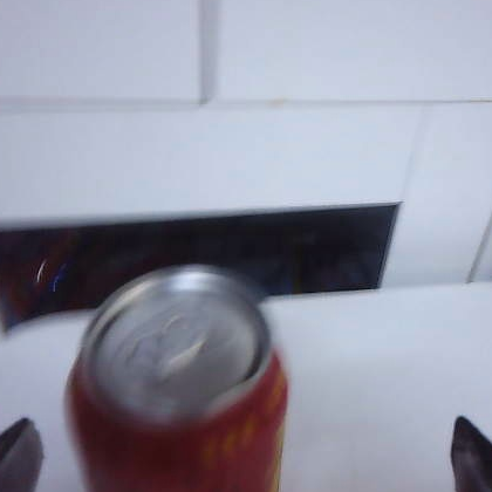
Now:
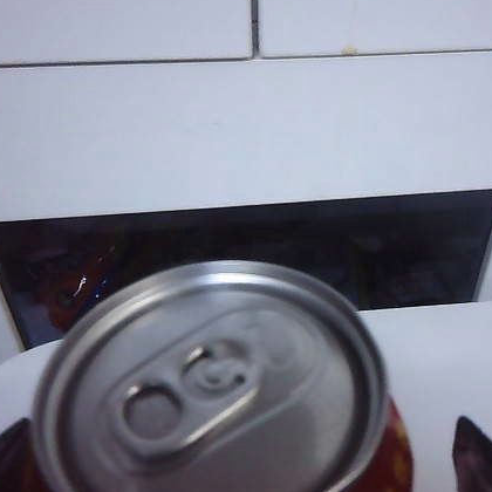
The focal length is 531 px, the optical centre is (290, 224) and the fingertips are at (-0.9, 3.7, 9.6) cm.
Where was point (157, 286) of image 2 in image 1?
[142, 285]
